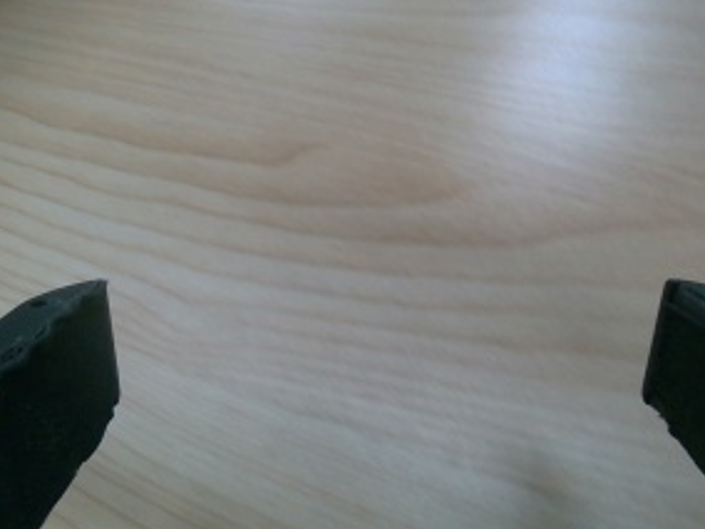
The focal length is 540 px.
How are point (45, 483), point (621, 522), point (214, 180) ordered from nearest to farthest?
point (45, 483) < point (621, 522) < point (214, 180)

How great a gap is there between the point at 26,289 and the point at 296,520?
10.0 centimetres

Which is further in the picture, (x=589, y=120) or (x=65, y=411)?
(x=589, y=120)

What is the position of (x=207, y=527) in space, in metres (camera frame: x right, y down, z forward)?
(-0.031, 0.057, 0.115)

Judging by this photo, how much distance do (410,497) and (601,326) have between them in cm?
6.6

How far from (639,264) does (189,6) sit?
201 millimetres

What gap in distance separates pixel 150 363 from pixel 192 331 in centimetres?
1.3

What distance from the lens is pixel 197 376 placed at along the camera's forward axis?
134mm

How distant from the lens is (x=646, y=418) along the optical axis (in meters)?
0.126

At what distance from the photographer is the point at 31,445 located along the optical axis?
6.6 cm

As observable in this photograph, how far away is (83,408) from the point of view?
0.078m

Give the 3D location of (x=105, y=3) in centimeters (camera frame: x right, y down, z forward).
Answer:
(-10.8, -11.4, 23.1)

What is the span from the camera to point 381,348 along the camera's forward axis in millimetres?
137

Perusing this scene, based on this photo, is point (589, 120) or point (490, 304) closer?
point (490, 304)

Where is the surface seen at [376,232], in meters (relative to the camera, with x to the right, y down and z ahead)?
(0.007, -0.009, 0.158)

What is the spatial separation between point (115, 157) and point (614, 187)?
0.524 feet

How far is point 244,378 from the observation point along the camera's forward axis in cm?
13.3

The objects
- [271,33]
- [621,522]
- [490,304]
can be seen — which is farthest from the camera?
[271,33]

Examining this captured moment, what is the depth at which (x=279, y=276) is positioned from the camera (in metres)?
0.150

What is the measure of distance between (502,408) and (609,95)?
0.122 metres

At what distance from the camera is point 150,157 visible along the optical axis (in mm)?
177

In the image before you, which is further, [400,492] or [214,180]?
[214,180]

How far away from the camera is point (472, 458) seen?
12.2 cm
